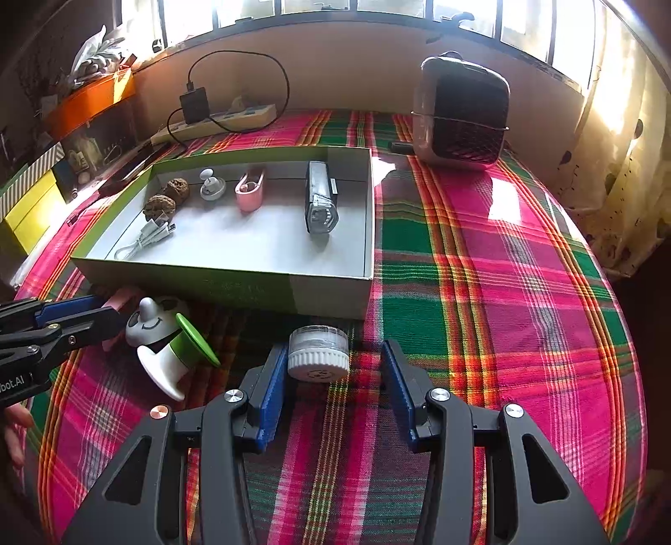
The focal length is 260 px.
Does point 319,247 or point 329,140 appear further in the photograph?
point 329,140

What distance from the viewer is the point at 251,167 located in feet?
0.726

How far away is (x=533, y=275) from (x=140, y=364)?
0.284 metres

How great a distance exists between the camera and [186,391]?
0.111m

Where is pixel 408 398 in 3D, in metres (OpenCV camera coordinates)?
(0.025, 0.039, 0.077)

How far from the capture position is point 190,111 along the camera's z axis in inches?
13.66

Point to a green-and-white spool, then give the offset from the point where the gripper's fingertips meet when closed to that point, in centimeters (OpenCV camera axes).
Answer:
(177,351), offset (-7.4, -0.4, -2.8)

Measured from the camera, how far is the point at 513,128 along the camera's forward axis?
0.378m

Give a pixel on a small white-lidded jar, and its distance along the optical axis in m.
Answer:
(319,354), 0.100 m

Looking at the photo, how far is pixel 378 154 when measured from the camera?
279mm

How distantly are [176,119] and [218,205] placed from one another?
47.3cm

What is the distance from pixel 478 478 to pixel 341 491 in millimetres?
66

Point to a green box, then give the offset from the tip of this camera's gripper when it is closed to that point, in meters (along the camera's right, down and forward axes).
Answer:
(234, 280), offset (-0.050, -0.037, -0.007)

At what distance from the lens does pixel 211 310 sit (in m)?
0.143

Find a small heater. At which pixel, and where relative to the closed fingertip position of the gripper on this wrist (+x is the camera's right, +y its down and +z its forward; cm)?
[460, 118], offset (13.1, -20.7, 7.7)

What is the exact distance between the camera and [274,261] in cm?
16.7

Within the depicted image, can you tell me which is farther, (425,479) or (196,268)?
(196,268)

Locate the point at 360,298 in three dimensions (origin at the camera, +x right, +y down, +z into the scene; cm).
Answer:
(1.3, 0.8, 12.3)

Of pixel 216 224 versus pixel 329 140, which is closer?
pixel 216 224

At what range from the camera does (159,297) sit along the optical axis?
0.134 meters

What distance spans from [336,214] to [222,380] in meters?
0.124
